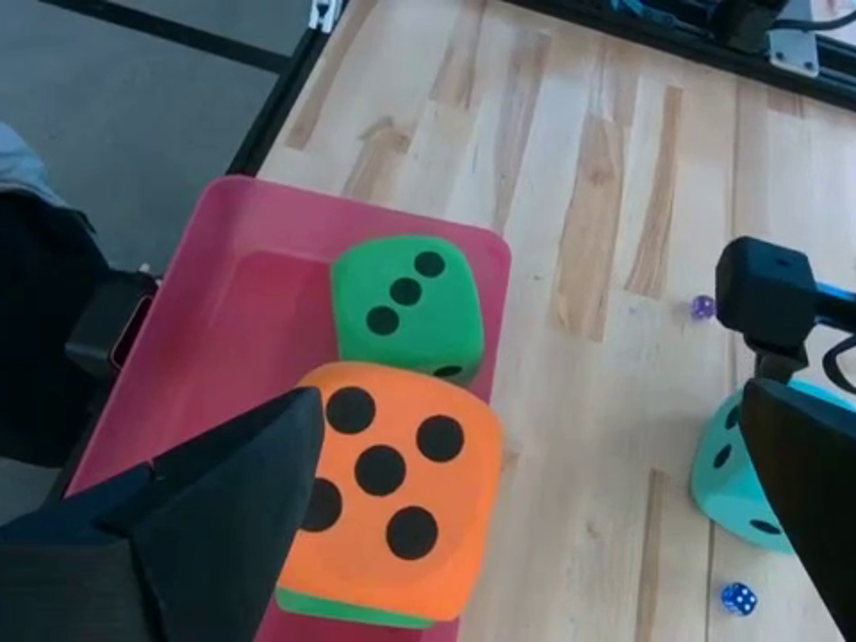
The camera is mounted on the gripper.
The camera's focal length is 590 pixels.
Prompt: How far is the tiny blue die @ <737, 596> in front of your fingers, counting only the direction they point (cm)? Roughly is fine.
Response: 17

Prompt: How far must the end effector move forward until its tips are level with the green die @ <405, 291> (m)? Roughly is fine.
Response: 0.20

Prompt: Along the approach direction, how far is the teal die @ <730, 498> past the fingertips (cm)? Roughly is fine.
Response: 18

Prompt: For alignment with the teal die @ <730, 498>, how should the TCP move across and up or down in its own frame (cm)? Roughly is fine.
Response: right 13, then down 16

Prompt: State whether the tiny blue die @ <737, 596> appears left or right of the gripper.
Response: right

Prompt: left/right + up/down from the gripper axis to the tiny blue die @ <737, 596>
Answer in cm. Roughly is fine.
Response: right 14, then down 22

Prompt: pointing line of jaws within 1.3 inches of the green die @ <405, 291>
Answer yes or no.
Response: no

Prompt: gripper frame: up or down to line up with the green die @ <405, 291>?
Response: down

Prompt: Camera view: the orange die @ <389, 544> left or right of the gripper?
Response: left

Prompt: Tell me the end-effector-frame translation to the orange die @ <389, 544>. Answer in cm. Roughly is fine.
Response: left 4, then down 8, then forward 5

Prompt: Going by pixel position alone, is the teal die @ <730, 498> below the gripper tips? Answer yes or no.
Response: yes

